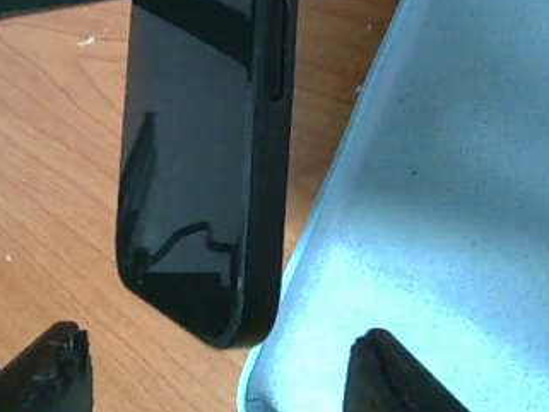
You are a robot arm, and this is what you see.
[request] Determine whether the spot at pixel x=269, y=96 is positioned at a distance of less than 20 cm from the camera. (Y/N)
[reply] Y
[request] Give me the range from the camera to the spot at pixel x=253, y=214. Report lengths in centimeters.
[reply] 10.9 cm
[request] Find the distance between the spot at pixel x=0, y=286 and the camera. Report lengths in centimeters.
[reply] 26.6 cm
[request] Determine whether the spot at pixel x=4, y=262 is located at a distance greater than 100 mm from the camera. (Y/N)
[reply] Y
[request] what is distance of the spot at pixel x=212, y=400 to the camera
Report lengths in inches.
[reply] 8.0 in
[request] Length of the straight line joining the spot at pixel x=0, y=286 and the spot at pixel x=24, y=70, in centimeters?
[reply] 8.8 cm
